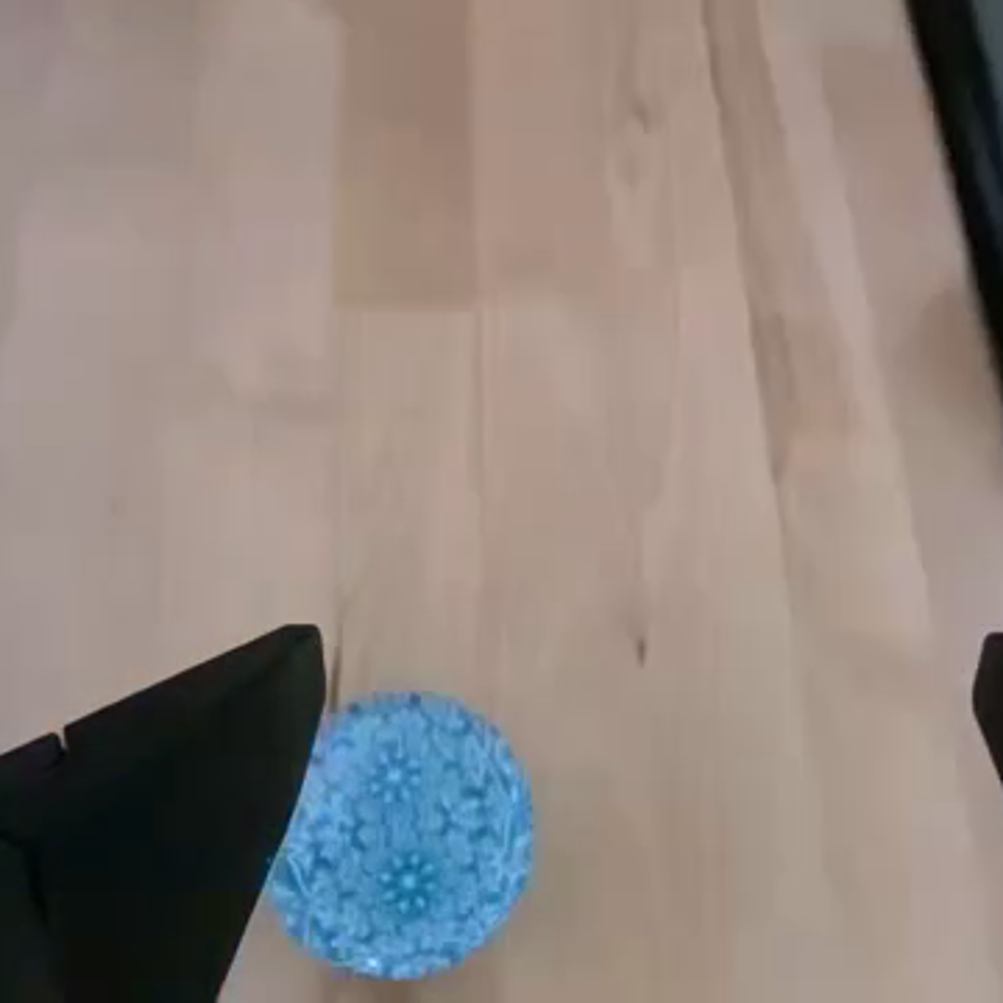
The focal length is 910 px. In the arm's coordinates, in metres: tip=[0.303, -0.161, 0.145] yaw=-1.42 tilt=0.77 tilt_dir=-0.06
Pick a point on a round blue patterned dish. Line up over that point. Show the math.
Round blue patterned dish: at (402, 862)
Where the gripper would land: (508, 782)
Gap right in the picture ≈ -0.024 m
Gap up in the picture ≈ -0.018 m
Picture right, in the arm's axes = (cos(yaw), sin(yaw)) = (cos(-1.42), sin(-1.42)) = (0.150, -0.989)
Picture up, in the arm's axes = (-sin(yaw), cos(yaw)) = (0.989, 0.150)
Move = gap right × picture right + gap up × picture up = -0.024 × (0.150, -0.989) + (-0.018) × (0.989, 0.150) = (-0.021, 0.021) m
New position = tip + move = (0.303, -0.161) + (-0.021, 0.021) = (0.282, -0.140) m
Length of the move = √((-0.021)² + 0.021²) = 0.030 m
Lined up already (within 0.02 m)? 0.030 ≥ 0.02, so no
